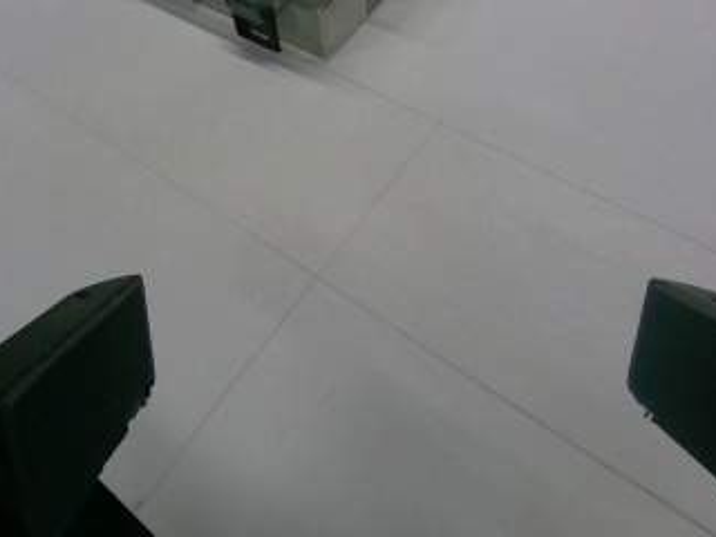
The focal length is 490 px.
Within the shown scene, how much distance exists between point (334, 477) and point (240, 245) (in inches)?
4.00

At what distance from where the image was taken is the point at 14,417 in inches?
2.16

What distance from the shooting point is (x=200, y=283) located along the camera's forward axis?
20.3 centimetres

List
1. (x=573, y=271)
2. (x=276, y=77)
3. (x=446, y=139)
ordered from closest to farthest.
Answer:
(x=573, y=271) < (x=446, y=139) < (x=276, y=77)

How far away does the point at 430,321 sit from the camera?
0.613 feet

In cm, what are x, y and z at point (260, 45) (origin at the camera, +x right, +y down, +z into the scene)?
(-5.2, -11.8, 25.5)

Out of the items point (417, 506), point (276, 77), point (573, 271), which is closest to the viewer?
point (417, 506)

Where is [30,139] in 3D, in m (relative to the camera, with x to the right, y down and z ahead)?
(-0.170, -0.067, 0.245)

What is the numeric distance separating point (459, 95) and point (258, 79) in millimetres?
101

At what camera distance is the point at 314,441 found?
0.565 feet

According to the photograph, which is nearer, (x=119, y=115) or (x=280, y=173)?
(x=280, y=173)

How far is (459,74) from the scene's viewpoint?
0.234m

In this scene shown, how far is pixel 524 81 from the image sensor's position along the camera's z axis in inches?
9.02

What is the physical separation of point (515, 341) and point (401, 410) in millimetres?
49

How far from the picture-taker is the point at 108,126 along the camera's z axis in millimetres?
244

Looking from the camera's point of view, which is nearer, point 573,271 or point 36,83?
point 573,271

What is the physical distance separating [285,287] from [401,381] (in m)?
0.060

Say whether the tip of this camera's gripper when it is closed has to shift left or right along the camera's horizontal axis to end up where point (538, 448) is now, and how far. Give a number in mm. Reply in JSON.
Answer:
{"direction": "right", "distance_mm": 55}

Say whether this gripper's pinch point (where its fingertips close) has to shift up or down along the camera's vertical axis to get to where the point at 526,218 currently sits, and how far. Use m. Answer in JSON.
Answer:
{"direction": "up", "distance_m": 0.029}

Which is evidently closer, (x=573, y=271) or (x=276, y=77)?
(x=573, y=271)

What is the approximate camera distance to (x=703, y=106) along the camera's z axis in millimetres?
215

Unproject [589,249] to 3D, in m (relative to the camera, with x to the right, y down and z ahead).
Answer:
(0.091, -0.007, 0.193)

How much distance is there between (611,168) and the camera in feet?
0.678

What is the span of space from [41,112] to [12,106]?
2.0 centimetres

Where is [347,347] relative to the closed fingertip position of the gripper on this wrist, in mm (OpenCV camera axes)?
(-9, 22, 73)

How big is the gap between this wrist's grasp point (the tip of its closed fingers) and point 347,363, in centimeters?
7.6

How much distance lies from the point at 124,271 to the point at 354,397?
11.5 cm
